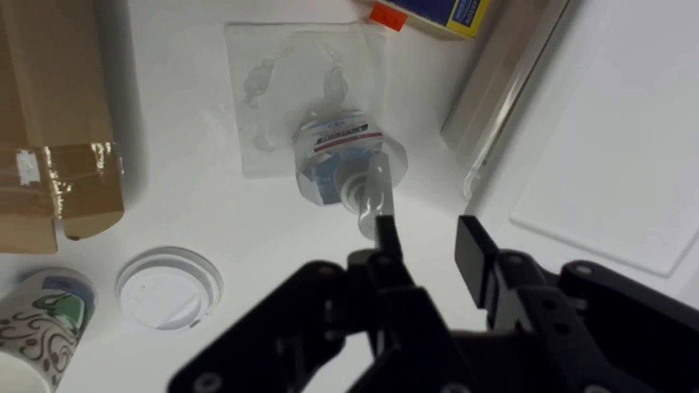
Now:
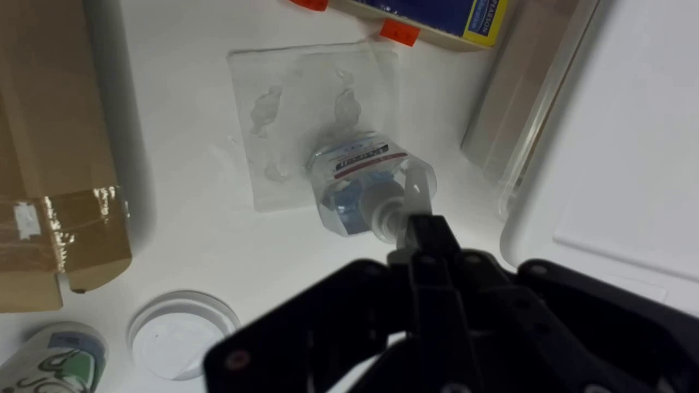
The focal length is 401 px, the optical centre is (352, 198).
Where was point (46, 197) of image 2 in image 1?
[46, 147]
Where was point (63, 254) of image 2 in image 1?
[60, 202]
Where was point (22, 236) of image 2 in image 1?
[22, 181]
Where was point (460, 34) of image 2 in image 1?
[444, 23]
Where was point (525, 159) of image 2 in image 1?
[490, 145]
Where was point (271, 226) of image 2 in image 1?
[256, 192]
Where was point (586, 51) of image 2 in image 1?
[552, 48]
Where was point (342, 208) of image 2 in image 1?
[317, 179]
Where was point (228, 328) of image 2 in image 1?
[211, 286]
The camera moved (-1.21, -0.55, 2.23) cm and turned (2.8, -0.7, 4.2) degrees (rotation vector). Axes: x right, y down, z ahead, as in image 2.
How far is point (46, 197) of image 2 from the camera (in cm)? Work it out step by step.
In image 1: (46, 147)
Lens distortion: small
With the camera's turn undone = (46, 147) rotated by (-2.8, 0.7, -4.2) degrees = (53, 189)
Parallax in y = 189 - 197 = -8 px, too small to triangulate
Depth by eye: about 24.2 cm
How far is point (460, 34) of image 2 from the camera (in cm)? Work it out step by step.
In image 1: (444, 23)
Lens distortion: small
With the camera's turn undone = (444, 23) rotated by (-2.8, 0.7, -4.2) degrees = (435, 39)
Parallax in x = 435 - 460 = -25 px
Pixels from centre = 435 - 352 = 83 px
Depth = (focal length * move right - pixels from centre * move ahead) / parallax = (401 * (-1.21) - 83 * 2.23) / (-25) = (-485.21 - 185.09) / (-25) = -670.3 / (-25) = 26.8 cm
